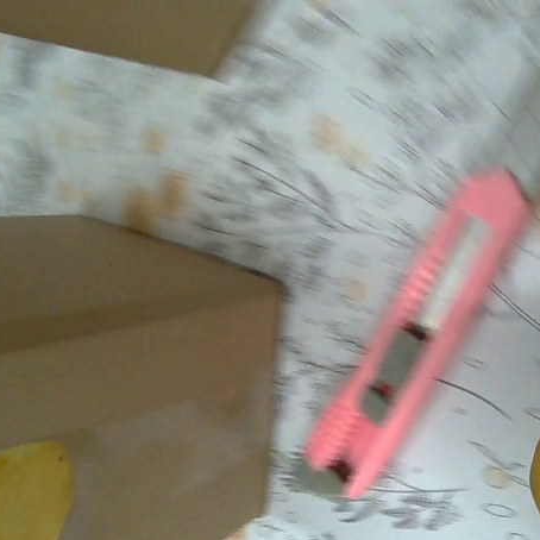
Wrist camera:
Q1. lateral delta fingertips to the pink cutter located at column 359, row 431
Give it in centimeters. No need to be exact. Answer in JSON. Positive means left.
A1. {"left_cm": -3}

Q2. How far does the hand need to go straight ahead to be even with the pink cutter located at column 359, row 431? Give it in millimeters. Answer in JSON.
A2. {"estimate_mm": 83}

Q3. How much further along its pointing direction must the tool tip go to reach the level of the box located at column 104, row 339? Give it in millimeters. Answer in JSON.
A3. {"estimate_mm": 60}

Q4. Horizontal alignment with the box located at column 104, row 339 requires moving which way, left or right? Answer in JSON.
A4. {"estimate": "left"}

